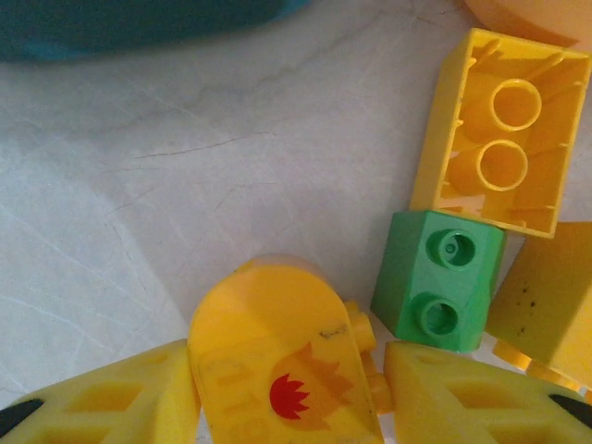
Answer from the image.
Operator: When passing the green brick near [439, 291] over to the rounded yellow brick near [268, 324], does the object travel leftward in the photo?
Robot: yes
Operator: If the green brick near [439, 291] is going to bump into the rounded yellow brick near [268, 324] by moving sideways, it has to move which way in the picture, right or left?
Robot: left
